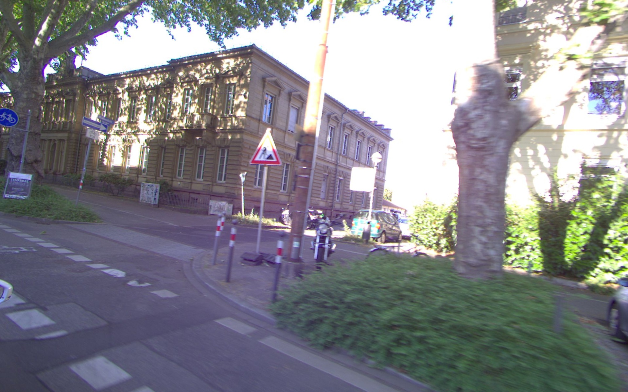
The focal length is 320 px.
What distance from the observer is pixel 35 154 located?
12692 millimetres

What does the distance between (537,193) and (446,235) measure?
3102mm

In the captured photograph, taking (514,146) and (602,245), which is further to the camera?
(602,245)

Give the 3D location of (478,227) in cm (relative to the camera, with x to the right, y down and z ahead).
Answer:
(224, 31, 444)

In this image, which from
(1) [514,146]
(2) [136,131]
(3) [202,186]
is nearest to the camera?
(1) [514,146]

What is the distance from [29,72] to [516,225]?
19.1m

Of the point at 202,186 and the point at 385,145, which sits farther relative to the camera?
the point at 385,145

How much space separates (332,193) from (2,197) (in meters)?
22.4

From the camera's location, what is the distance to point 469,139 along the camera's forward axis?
14.3ft

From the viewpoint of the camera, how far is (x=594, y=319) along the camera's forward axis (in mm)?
6236

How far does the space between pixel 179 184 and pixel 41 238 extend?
16731mm

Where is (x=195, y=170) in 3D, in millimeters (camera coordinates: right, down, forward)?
(-8542, -2351, 22979)

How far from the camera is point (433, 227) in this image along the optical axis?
38.7 feet

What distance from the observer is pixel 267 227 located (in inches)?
692

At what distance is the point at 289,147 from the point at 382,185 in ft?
59.4

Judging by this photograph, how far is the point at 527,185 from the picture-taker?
13271 mm

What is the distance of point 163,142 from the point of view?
25174mm

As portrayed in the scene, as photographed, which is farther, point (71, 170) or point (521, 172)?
point (71, 170)

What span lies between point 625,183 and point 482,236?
11.6m

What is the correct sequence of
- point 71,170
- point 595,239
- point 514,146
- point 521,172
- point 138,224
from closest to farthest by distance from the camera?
point 514,146, point 595,239, point 138,224, point 521,172, point 71,170

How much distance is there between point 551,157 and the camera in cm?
1291

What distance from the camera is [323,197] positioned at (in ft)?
96.4

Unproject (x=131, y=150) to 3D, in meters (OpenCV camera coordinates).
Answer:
(-15.83, -4.49, 27.81)
